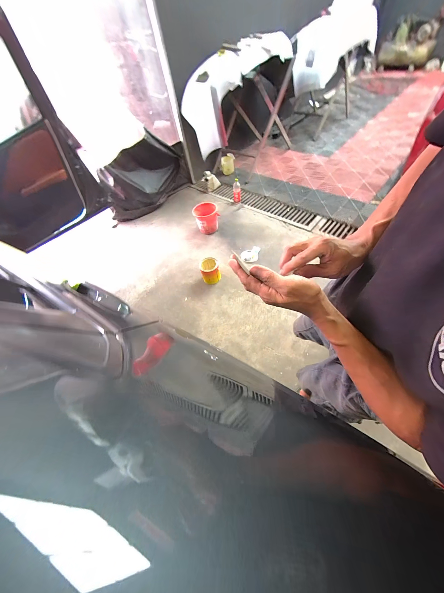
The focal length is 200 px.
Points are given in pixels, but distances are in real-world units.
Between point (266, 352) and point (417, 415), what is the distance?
1.08m

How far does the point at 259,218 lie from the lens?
7.028ft

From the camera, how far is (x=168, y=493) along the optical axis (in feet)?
0.74

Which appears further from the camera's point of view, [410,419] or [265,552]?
[410,419]

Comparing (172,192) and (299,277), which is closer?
(299,277)

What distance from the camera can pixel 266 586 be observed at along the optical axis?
0.560ft

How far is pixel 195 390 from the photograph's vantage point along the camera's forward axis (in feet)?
1.57

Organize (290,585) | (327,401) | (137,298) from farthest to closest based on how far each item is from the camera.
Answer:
(137,298)
(327,401)
(290,585)

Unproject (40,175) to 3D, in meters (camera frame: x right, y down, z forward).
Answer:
(-1.326, -0.883, 1.491)

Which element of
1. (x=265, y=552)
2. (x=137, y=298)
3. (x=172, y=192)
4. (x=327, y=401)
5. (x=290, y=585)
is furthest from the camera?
(x=172, y=192)

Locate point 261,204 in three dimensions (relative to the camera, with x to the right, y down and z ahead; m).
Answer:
(0.448, -1.024, 2.279)

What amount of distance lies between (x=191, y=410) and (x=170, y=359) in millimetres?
128

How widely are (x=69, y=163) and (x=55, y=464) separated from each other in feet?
6.29

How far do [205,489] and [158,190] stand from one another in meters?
2.67

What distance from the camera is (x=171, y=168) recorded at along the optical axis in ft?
7.61

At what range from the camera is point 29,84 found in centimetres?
122.1

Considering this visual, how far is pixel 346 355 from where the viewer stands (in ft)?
1.00

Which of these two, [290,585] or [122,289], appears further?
[122,289]

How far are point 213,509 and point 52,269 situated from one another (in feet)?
8.15

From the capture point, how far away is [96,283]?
7.697 ft

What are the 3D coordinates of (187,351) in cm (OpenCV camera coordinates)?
(-9.3, 14.8, 54.5)

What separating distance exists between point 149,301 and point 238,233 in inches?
42.56

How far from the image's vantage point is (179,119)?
2066 mm
